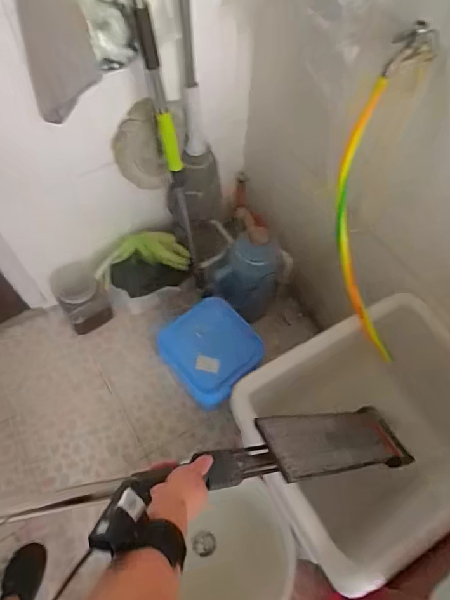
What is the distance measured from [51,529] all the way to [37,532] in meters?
0.037

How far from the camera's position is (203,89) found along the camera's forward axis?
99.7 cm

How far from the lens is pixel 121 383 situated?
4.333 ft

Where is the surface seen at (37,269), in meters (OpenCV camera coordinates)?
(-0.590, -0.097, 1.278)

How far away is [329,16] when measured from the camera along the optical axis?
756 mm

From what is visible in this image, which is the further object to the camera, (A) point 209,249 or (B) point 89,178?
(A) point 209,249

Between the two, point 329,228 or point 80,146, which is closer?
point 80,146

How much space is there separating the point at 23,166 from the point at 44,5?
399 mm

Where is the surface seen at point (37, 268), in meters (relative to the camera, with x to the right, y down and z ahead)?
(-0.590, -0.099, 1.277)

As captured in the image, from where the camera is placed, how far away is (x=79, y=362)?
1.343 metres

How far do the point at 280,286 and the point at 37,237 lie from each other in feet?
2.523

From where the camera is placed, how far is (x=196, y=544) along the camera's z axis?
3.609 ft

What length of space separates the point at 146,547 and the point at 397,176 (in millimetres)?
818

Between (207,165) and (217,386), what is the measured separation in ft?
1.968

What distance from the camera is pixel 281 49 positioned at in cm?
90.4

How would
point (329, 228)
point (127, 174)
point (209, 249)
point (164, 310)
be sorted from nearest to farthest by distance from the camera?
point (127, 174) → point (329, 228) → point (164, 310) → point (209, 249)

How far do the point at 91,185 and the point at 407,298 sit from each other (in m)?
0.861

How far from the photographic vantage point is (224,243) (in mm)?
1562

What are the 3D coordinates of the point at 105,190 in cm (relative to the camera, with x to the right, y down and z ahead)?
(-34.6, -31.3, 117.6)

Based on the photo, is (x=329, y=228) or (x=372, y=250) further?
(x=329, y=228)

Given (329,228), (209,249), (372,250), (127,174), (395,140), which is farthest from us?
(209,249)

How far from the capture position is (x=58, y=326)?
1.382m

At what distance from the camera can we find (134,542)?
16.25 inches
